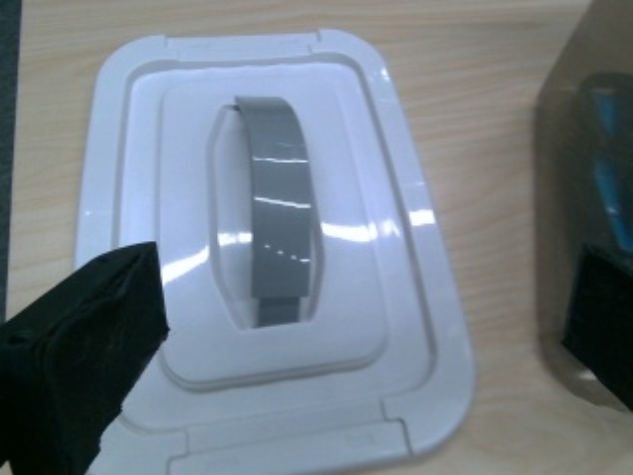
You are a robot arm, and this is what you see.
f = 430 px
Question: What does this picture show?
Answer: A white plastic lid with a grey handle lies on a light wood surface, with a see-through brownish object at the right and black gripper fingers at the edges.

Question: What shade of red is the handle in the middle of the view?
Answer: It's grey, not red.

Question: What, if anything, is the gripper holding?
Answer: The gripper is open and isn't holding anything.

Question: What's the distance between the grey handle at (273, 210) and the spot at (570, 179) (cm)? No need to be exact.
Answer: 17 centimeters.

